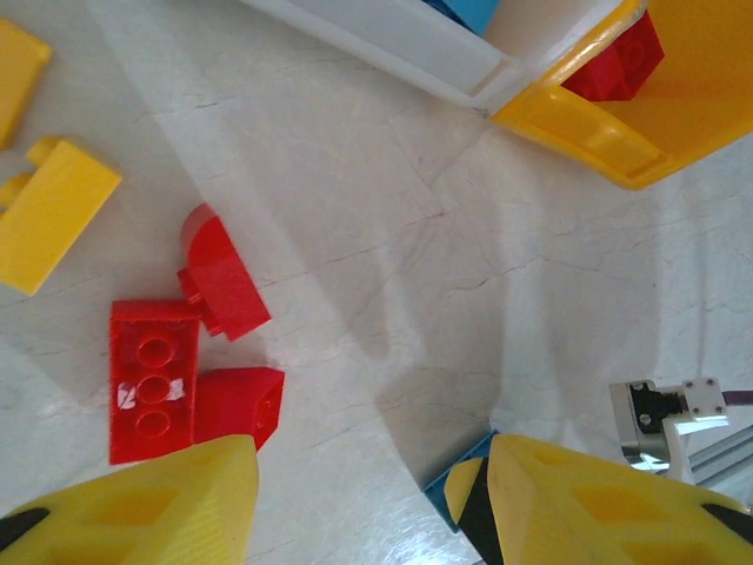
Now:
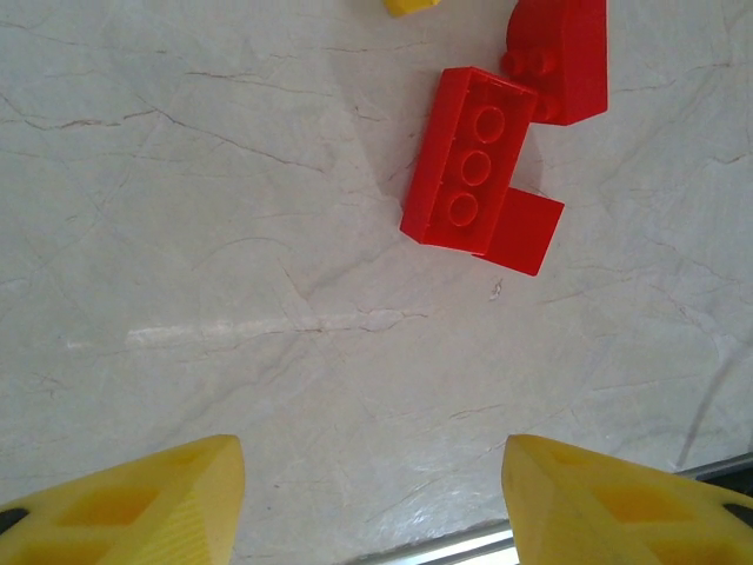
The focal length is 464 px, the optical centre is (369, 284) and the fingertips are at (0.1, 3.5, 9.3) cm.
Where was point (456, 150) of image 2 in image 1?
[127, 379]
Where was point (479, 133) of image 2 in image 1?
[146, 361]
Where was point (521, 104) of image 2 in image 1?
[184, 329]
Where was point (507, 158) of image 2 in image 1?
[184, 374]
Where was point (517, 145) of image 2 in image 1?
[190, 361]
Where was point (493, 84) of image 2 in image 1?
[144, 321]
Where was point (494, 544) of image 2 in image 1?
out of view
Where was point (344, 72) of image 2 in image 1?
[4, 323]
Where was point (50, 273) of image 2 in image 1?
out of view
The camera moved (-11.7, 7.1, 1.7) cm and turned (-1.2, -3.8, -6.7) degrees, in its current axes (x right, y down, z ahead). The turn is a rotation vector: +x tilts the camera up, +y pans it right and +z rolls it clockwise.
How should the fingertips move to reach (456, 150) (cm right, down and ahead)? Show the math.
Same point in image 1: (127, 379)
Lens distortion: small
With the camera's turn undone = (127, 379) rotated by (1.2, 3.8, 6.7) degrees = (157, 340)
Parallax in x = 157 - 456 = -299 px
Pixels from centre = 157 - 369 = -212 px
Depth = (focal length * move right - pixels from centre * move ahead) / parallax = (464 * (-11.7) - (-212) * 1.7) / (-299) = (-5428.8 - (-360.4)) / (-299) = -5068.4 / (-299) = 17.0 cm
Right of the camera = (x - centre x) * depth / focal length = (456 - 369) * 17.0 / 464 = 3.2 cm
Down from the camera = (y - centre y) * depth / focal length = (150 - 284) * 17.0 / 464 = -4.9 cm
Offset = (right, down, depth) - fingertips = (3.2, -4.9, 17.0) - (0.1, 3.5, 9.3) = (3.1, -8.4, 7.7) cm
Is that point where the fingertips would close? no
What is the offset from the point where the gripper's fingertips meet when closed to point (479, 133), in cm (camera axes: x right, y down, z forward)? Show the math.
Same point in image 1: (146, 361)
Lens distortion: small
With the camera's turn undone = (146, 361) rotated by (1.2, 3.8, 6.7) degrees = (177, 325)
Parallax in x = 177 - 479 = -302 px
Pixels from centre = 177 - 369 = -192 px
Depth = (focal length * move right - pixels from centre * move ahead) / parallax = (464 * (-11.7) - (-192) * 1.7) / (-302) = (-5428.8 - (-326.4)) / (-302) = -5102.4 / (-302) = 16.9 cm
Right of the camera = (x - centre x) * depth / focal length = (479 - 369) * 16.9 / 464 = 4.0 cm
Down from the camera = (y - centre y) * depth / focal length = (133 - 284) * 16.9 / 464 = -5.5 cm
Offset = (right, down, depth) - fingertips = (4.0, -5.5, 16.9) - (0.1, 3.5, 9.3) = (3.9, -9.0, 7.6) cm
Is that point where the fingertips would close? no
